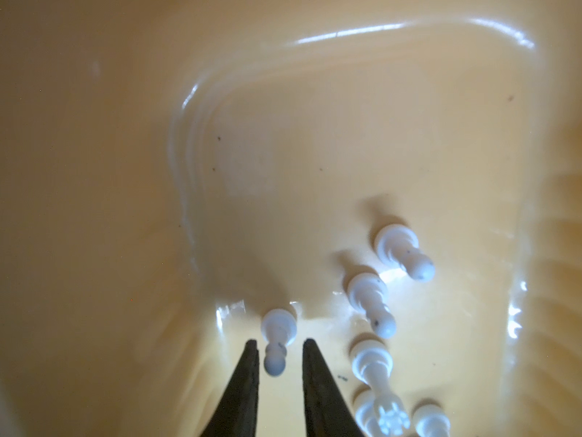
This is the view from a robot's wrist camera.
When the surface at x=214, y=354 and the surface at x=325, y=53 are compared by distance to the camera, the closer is the surface at x=325, y=53.
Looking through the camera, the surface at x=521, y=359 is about 11 cm away.
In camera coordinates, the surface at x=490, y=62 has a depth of 8 cm.
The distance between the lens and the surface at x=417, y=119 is 9 cm.
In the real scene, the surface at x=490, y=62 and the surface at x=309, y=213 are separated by 8 cm, point to point.
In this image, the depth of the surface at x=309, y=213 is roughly 10 cm.
